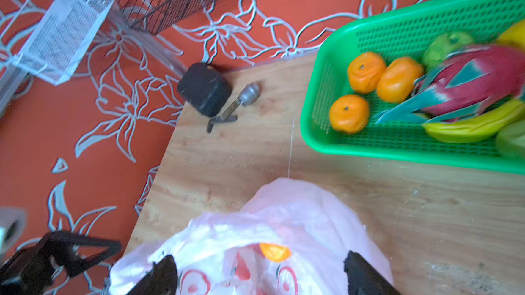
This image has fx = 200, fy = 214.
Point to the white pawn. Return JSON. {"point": null}
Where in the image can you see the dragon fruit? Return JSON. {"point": [477, 76]}
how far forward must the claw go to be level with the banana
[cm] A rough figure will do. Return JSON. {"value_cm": 20}
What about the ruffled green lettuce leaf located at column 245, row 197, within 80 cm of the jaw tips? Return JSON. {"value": null}
